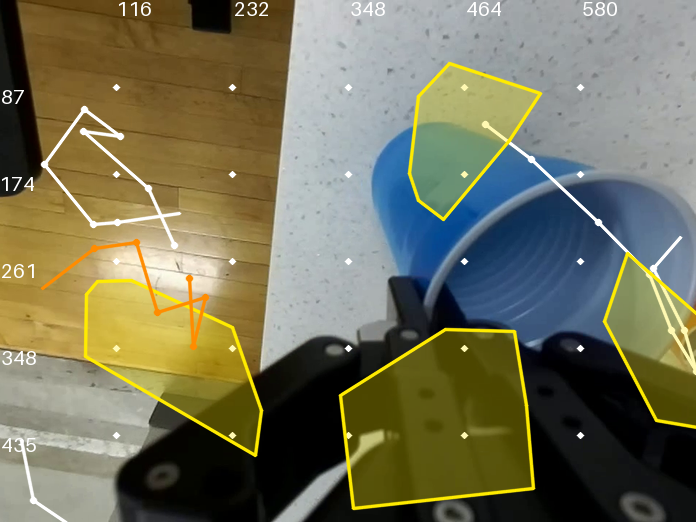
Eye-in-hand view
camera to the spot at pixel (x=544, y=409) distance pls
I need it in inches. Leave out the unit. 3.7
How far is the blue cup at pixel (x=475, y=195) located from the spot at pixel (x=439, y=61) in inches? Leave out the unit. 4.5
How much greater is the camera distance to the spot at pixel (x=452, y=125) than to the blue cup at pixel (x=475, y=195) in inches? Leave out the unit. 3.8
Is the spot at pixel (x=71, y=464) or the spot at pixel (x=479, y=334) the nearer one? spot at pixel (x=479, y=334)
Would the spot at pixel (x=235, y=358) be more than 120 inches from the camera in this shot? no
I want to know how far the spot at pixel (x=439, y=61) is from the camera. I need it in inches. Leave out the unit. 9.7
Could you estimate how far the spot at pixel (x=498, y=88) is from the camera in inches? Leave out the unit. 9.9
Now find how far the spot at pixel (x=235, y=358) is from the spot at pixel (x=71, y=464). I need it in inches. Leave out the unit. 31.0
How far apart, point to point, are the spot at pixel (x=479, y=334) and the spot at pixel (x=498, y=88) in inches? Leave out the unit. 6.4
